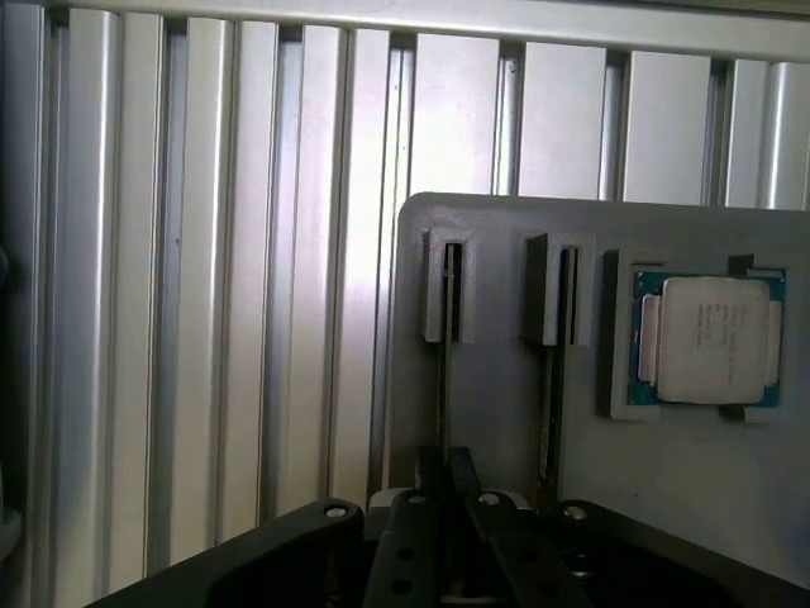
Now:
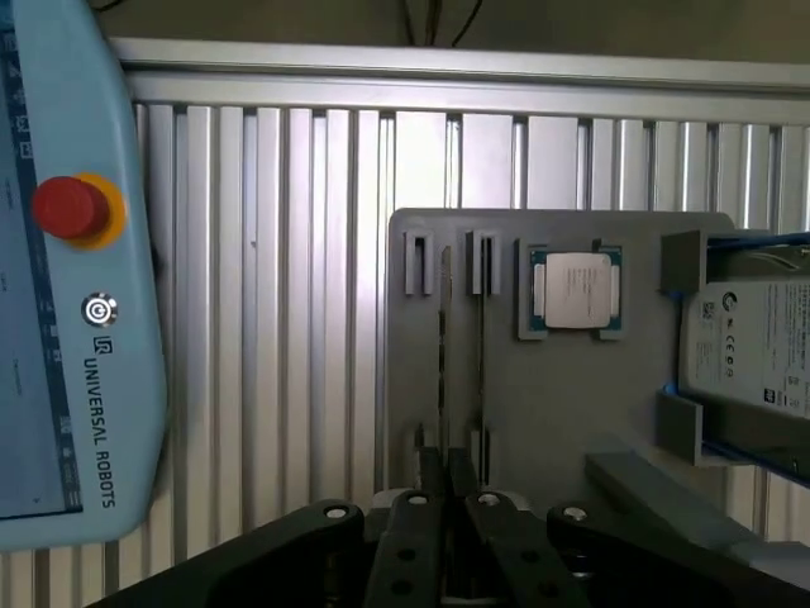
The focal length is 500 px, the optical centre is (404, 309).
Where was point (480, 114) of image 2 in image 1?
[554, 44]
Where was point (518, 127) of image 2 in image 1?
[611, 68]
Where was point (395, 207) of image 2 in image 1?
[410, 189]
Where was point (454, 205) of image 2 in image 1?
[505, 191]
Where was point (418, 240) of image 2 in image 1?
[450, 247]
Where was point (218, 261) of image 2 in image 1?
[115, 268]
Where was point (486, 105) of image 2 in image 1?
[566, 31]
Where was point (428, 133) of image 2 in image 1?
[468, 72]
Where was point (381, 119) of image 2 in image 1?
[392, 46]
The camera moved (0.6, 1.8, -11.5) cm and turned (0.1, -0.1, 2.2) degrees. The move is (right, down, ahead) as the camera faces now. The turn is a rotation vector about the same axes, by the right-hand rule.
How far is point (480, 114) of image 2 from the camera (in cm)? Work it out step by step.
In image 1: (554, 44)
Lens distortion: small
With the camera's turn undone = (554, 44) rotated by (-0.1, 0.1, -2.2) degrees = (545, 39)
Parallax in y = 39 − 114 = -75 px
Pixels from centre = 39 − 309 = -270 px
Depth = (focal length × move down − pixels from centre × move ahead) / parallax = (500 × 1.8 − (-270) × (-11.5)) / (-75) = (900 − 3105) / (-75) = -2205 / (-75) = 29.4 cm
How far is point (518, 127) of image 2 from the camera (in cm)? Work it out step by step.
In image 1: (611, 68)
Lens distortion: small
With the camera's turn undone = (611, 68) rotated by (-0.1, 0.1, -2.2) degrees = (602, 61)
Parallax in x = 602 − 518 = 84 px
Pixels from centre = 602 − 404 = 198 px
Depth = (focal length × move right − pixels from centre × move ahead) / parallax = (500 × 0.6 − 198 × (-11.5)) / 84 = (300 − (-2277)) / 84 = 2577 / 84 = 30.7 cm
